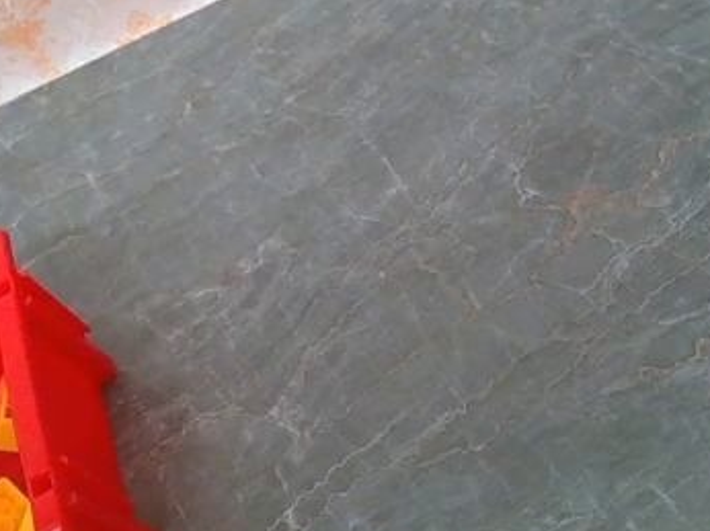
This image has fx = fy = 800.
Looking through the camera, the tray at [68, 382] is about 31.6 centimeters away.
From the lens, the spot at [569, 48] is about 39.4 centimeters away.
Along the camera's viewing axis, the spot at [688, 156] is 33.8 centimeters out.
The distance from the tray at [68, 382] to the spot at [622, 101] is 26.9 centimeters.
